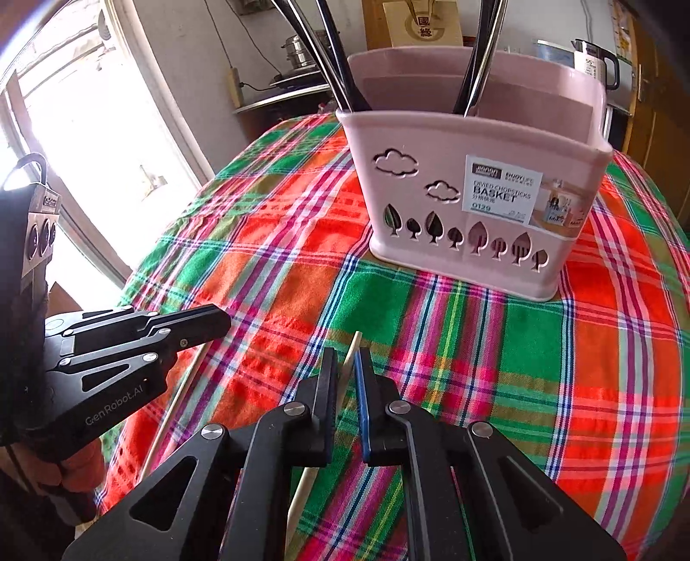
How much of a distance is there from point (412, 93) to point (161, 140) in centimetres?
142.1

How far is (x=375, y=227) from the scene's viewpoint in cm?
18.2

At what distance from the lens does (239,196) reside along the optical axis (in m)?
0.31

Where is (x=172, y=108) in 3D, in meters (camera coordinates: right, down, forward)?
(-0.779, -0.830, 0.810)

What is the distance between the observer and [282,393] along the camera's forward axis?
15.1 cm

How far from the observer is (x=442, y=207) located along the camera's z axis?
13.7 centimetres

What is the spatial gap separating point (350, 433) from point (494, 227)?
138 millimetres

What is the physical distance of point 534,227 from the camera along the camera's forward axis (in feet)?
0.36

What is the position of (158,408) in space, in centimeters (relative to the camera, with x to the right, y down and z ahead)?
(-14.5, 9.3, 15.6)

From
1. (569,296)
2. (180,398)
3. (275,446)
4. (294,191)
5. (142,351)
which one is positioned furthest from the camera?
(294,191)

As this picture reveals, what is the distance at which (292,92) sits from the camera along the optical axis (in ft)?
3.00

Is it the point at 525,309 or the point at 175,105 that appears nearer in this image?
the point at 525,309

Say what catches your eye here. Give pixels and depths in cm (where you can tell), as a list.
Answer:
- pink divided basket [431,138]: 10.5 cm
- electric kettle [595,61]
- bright window [86,130]

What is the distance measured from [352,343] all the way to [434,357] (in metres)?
0.05

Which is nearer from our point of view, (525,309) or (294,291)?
(525,309)

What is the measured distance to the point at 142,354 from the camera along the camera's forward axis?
0.308ft

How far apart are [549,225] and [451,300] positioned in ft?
0.26

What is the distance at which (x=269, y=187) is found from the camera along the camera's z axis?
0.30 meters
